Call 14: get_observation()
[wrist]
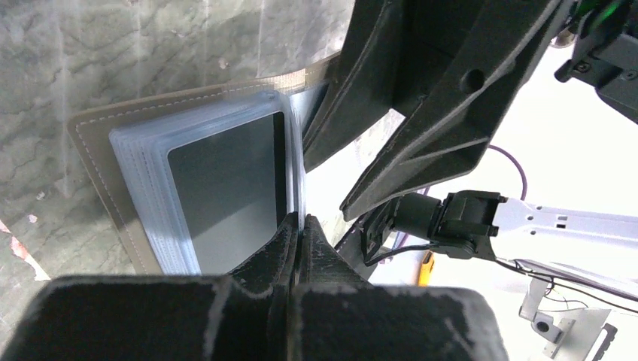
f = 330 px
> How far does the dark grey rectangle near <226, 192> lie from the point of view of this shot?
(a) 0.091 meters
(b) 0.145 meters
b
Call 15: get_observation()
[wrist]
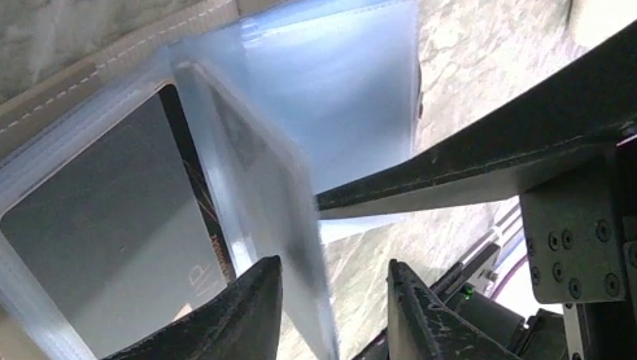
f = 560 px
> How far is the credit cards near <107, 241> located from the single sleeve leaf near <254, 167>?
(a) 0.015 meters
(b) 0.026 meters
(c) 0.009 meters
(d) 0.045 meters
d
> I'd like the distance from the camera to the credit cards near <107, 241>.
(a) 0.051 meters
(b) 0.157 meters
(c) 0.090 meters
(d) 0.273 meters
b
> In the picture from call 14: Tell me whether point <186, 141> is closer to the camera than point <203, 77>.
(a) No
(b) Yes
b
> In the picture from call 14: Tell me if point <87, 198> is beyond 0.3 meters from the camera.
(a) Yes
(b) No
b
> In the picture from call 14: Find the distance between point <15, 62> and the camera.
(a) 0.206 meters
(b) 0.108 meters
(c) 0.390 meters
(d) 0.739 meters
b
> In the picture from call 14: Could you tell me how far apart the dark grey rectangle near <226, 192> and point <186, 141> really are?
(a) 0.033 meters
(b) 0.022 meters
a
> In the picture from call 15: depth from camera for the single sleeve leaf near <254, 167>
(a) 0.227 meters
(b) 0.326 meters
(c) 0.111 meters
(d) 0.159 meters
d
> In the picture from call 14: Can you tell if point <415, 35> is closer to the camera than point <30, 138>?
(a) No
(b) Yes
a
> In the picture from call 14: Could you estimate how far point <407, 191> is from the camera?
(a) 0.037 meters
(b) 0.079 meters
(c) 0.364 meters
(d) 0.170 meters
d
